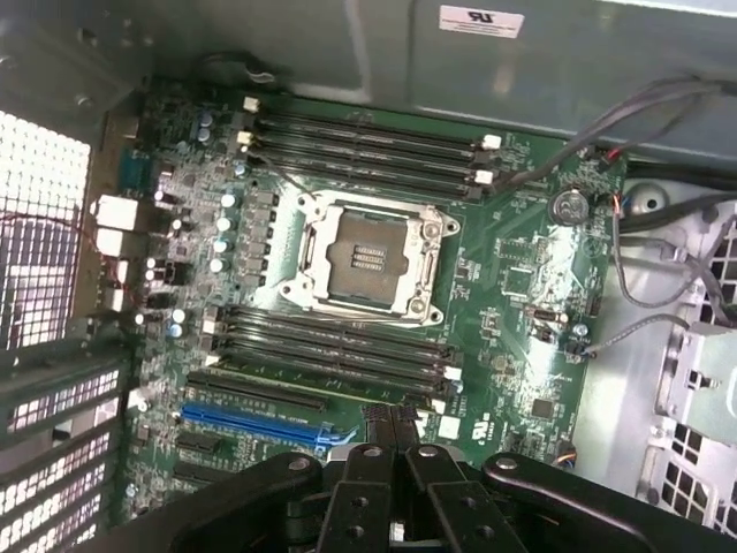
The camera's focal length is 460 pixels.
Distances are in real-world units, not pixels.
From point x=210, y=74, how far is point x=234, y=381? approximately 19.0 centimeters
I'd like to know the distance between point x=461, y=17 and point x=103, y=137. approximately 21.1 centimeters
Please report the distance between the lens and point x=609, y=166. approximately 26.3 centimeters
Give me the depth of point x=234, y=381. approximately 29.0 centimeters
